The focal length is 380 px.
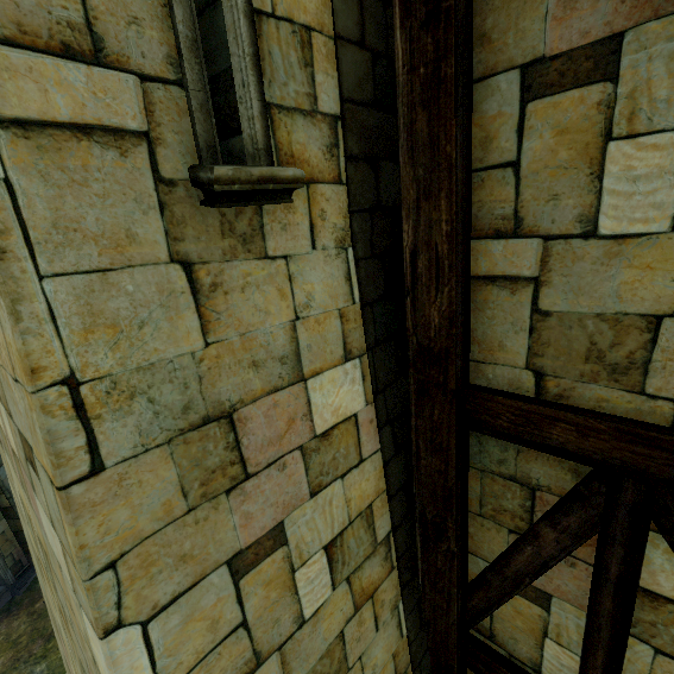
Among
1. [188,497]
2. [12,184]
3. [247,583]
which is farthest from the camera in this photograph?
[247,583]

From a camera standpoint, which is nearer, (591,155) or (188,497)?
(188,497)

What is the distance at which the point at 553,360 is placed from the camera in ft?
7.39

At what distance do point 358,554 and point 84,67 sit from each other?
3.00 m

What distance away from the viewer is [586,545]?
244cm

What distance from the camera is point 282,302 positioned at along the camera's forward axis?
6.70ft

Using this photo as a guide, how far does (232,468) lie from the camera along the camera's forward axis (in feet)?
6.15

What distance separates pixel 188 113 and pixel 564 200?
1.85m

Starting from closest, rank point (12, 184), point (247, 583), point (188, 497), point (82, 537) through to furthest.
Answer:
point (12, 184) < point (82, 537) < point (188, 497) < point (247, 583)

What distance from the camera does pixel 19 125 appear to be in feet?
3.86

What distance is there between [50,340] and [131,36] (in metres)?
1.14

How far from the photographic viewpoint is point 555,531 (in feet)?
8.28

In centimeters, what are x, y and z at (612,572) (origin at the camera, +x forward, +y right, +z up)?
(235, 168, -144)

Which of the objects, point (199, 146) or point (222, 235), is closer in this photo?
point (199, 146)

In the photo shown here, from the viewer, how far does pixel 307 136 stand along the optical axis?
204 cm

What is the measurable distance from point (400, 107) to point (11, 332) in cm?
219

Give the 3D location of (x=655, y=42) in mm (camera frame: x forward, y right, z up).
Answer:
(1623, 1323, 1225)

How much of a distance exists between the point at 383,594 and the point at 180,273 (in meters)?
2.83

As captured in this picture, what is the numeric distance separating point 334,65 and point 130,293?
168 cm

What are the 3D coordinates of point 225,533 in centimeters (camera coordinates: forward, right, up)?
(187, -56, -97)

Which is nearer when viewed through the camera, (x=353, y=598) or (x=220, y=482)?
(x=220, y=482)

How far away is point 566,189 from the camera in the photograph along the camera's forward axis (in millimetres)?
1972

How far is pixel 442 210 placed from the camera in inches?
87.8
